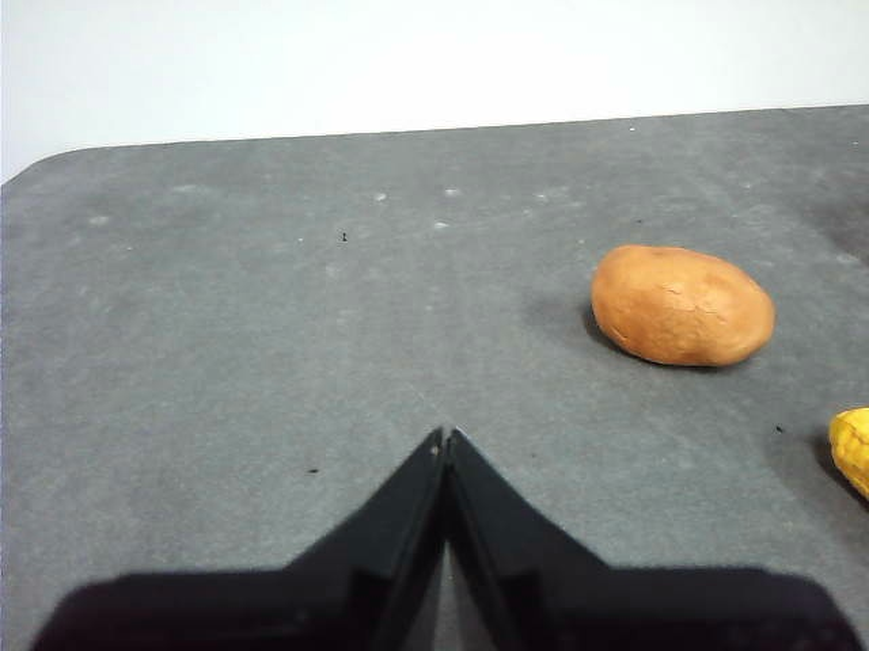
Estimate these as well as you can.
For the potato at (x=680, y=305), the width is 6.2 cm.
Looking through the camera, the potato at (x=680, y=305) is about 30.5 cm away.
